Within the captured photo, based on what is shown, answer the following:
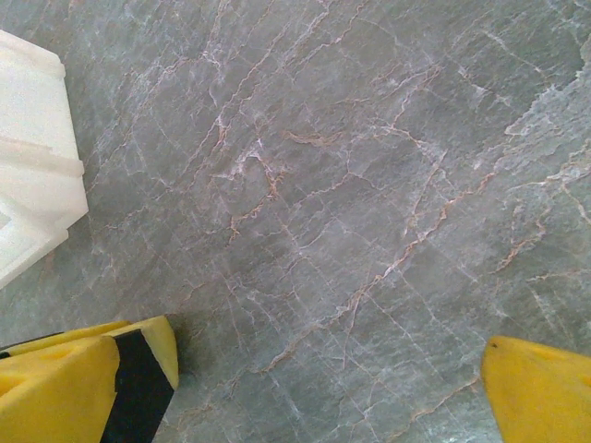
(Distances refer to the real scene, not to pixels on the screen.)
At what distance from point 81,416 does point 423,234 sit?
4.66 inches

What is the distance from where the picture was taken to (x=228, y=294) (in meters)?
0.186

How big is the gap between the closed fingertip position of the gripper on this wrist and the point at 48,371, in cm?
5.5

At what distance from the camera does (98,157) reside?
25.9 centimetres

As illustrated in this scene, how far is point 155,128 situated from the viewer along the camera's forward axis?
0.227 meters

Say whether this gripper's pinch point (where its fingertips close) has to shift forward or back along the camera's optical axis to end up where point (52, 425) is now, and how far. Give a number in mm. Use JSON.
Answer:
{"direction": "back", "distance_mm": 23}

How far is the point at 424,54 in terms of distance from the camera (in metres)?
0.143

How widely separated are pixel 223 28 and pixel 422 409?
212mm

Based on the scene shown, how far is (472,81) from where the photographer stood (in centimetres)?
13.3

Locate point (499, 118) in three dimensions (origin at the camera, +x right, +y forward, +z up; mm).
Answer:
(71, 127, 36)

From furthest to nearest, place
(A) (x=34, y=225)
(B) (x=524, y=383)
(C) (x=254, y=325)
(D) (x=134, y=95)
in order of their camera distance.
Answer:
1. (D) (x=134, y=95)
2. (A) (x=34, y=225)
3. (C) (x=254, y=325)
4. (B) (x=524, y=383)

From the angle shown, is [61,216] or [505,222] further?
[61,216]

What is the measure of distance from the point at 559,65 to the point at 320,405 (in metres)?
0.157

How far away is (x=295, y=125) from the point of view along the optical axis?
0.565 feet

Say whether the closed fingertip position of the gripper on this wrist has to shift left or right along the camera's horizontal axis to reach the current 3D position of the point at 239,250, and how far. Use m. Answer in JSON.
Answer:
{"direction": "left", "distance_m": 0.031}

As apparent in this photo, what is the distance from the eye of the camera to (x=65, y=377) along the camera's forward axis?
0.074 meters

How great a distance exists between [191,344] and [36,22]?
0.336 m

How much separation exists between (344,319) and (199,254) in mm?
91

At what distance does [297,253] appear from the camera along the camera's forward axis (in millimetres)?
166

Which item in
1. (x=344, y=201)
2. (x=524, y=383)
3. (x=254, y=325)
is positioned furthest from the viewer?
(x=254, y=325)

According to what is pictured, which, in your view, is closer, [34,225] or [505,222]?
[505,222]

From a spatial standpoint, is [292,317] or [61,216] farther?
[61,216]

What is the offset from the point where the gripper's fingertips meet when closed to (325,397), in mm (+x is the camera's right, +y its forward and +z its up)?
(11, 61, -41)

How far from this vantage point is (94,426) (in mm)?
85

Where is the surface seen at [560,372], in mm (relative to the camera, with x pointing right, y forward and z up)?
(51, 70, -30)

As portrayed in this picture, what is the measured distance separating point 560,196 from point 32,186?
0.914 ft

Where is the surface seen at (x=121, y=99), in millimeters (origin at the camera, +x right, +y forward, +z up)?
(-124, 250, 83)
